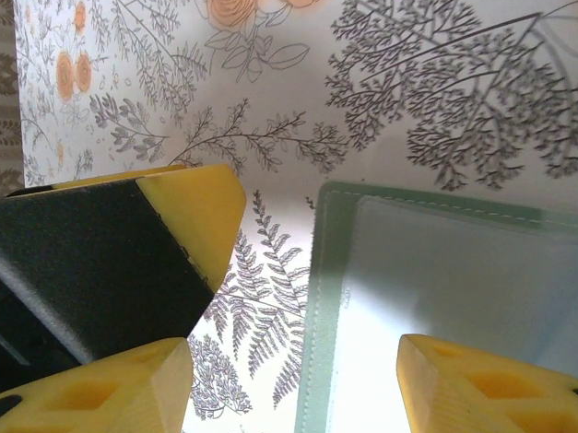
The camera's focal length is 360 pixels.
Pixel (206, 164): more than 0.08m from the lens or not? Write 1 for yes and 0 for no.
1
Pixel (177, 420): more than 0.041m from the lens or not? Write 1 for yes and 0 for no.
1
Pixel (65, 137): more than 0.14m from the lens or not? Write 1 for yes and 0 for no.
1
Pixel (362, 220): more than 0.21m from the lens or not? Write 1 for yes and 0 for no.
0
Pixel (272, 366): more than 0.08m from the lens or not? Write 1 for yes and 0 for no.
1
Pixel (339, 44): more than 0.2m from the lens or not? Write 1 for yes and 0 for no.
0
